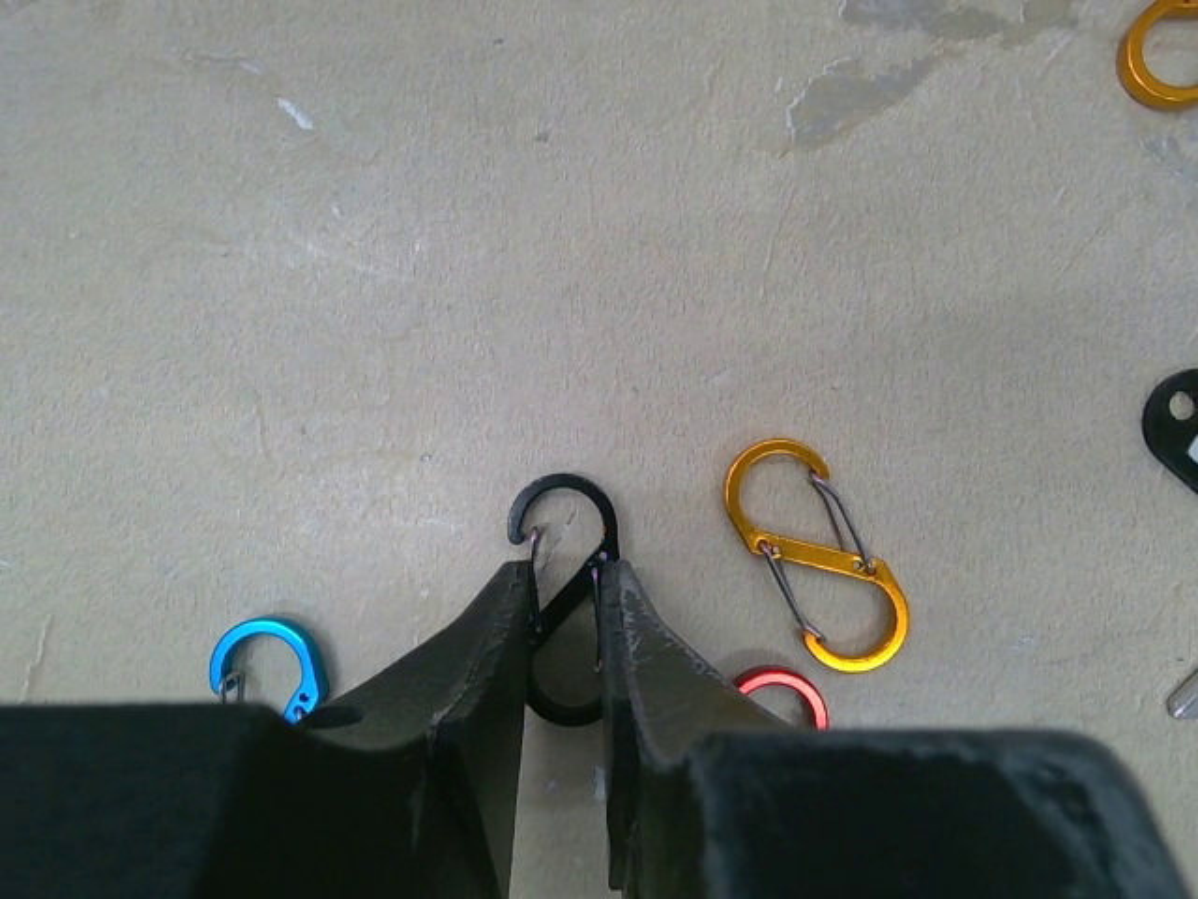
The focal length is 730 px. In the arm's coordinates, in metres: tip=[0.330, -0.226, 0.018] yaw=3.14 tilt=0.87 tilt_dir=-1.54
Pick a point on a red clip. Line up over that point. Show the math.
Red clip: at (777, 692)
Going straight down, the gripper lands at: (569, 576)
Error right in the image ≈ 0.043 m
Error up in the image ≈ -0.024 m
Image right, in the arm's axes = (cos(yaw), sin(yaw)) = (cos(3.14), sin(3.14)) = (-1.000, 0.002)
Image up, in the arm's axes = (-sin(yaw), cos(yaw)) = (-0.002, -1.000)
Move = error right * image right + error up * image up = 0.043 * (-1.000, 0.002) + (-0.024) * (-0.002, -1.000) = (-0.043, 0.024) m
Goal = tip + move = (0.330, -0.226) + (-0.043, 0.024) = (0.287, -0.202) m
Distance to move = sqrt((-0.043)^2 + 0.024^2) = 0.049 m
Lined up already (within 0.02 m)? 0.049 >= 0.02, so no
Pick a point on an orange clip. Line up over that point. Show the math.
Orange clip: at (818, 555)
Going straight down, the gripper lands at: (569, 576)
Error right in the image ≈ 0.050 m
Error up in the image ≈ 0.005 m
Image right, in the arm's axes = (cos(yaw), sin(yaw)) = (cos(3.14), sin(3.14)) = (-1.000, 0.002)
Image up, in the arm's axes = (-sin(yaw), cos(yaw)) = (-0.002, -1.000)
Move = error right * image right + error up * image up = 0.050 * (-1.000, 0.002) + 0.005 * (-0.002, -1.000) = (-0.050, -0.005) m
Goal = tip + move = (0.330, -0.226) + (-0.050, -0.005) = (0.280, -0.231) m
Distance to move = sqrt((-0.050)^2 + (-0.005)^2) = 0.050 m
Lined up already (within 0.02 m)? 0.050 >= 0.02, so no
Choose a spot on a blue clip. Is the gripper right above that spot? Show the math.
Blue clip: at (264, 663)
Going straight down, the gripper lands at: (569, 576)
Error right in the image ≈ -0.065 m
Error up in the image ≈ -0.019 m
Image right, in the arm's axes = (cos(yaw), sin(yaw)) = (cos(3.14), sin(3.14)) = (-1.000, 0.002)
Image up, in the arm's axes = (-sin(yaw), cos(yaw)) = (-0.002, -1.000)
Move = error right * image right + error up * image up = -0.065 * (-1.000, 0.002) + (-0.019) * (-0.002, -1.000) = (0.065, 0.019) m
Goal = tip + move = (0.330, -0.226) + (0.065, 0.019) = (0.395, -0.207) m
Distance to move = sqrt(0.065^2 + 0.019^2) = 0.068 m
Lined up (within 0.02 m)? 0.068 >= 0.02, so no
